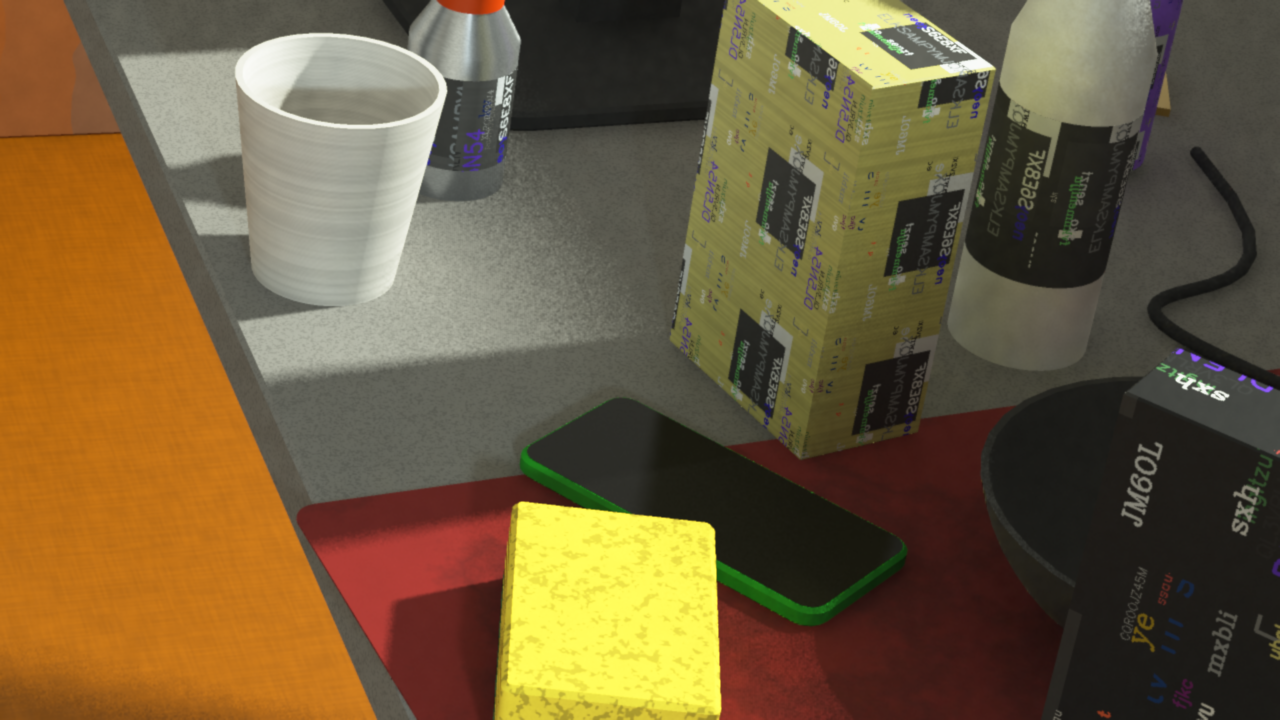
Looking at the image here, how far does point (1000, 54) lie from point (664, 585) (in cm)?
58.2

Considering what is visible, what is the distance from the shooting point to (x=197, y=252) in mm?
1286

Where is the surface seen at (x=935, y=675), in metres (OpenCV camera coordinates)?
(0.105, 0.112, 1.091)

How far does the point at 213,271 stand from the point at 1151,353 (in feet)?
1.307

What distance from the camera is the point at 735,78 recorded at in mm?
1191

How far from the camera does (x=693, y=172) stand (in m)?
1.402

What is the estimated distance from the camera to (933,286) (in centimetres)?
119.1

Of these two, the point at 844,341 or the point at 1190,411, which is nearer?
the point at 1190,411

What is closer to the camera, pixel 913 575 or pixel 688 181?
pixel 913 575

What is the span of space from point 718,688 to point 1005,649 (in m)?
0.145

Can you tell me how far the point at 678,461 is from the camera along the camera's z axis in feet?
3.849

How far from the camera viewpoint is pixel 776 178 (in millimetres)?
1180

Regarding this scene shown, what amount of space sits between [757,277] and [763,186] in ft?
0.124

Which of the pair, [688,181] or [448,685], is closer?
[448,685]

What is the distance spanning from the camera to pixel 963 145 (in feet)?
3.804

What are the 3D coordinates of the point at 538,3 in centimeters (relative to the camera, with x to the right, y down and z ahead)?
(-5.0, -17.5, 151.3)

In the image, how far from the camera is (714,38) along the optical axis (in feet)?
4.942
